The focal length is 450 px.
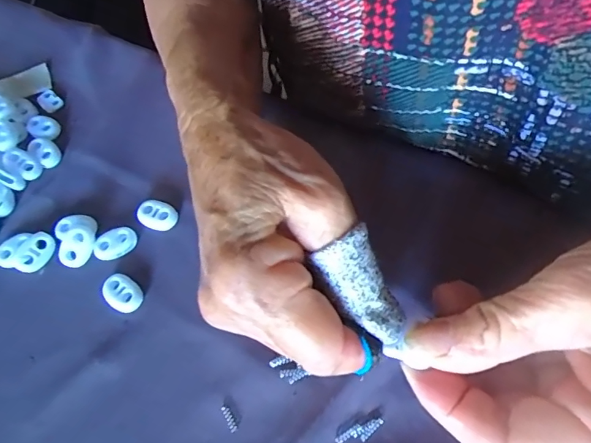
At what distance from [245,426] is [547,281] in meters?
0.133

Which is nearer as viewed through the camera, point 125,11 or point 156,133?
point 156,133

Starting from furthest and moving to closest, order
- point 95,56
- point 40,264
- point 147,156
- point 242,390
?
point 95,56 → point 147,156 → point 40,264 → point 242,390

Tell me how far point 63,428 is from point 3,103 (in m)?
0.198

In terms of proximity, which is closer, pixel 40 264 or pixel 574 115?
pixel 574 115

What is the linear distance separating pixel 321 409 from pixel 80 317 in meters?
0.129

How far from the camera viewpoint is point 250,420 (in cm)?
19.7

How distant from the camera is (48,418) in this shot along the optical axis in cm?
20.5

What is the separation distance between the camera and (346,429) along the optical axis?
7.32 inches

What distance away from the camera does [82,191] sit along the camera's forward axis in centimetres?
25.5

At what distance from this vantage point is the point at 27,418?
20.7 centimetres

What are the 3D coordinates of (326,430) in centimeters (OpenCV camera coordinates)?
(1.2, 8.5, 18.5)

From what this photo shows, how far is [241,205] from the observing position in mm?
154

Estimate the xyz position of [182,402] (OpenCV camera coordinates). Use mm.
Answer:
(-51, 81, 202)

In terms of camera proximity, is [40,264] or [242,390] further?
[40,264]

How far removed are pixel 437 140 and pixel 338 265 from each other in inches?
4.36

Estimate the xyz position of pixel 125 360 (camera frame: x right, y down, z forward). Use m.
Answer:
(-0.081, 0.066, 0.214)

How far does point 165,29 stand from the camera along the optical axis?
0.240 metres

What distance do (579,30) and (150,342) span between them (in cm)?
21.4

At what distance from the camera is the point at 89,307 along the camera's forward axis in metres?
0.228

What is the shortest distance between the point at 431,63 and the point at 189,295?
0.155 meters

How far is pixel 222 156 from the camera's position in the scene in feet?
0.542

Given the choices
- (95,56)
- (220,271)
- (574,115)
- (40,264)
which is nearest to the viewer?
(220,271)
